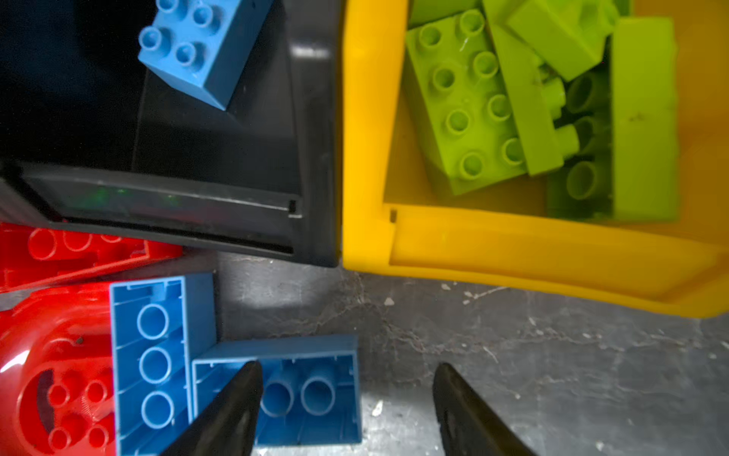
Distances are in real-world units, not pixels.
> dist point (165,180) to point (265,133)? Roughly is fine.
Roughly 55 mm.
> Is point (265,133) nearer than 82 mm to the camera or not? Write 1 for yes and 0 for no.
0
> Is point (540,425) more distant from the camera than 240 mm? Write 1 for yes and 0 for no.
0
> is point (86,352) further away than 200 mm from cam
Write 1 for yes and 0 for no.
0
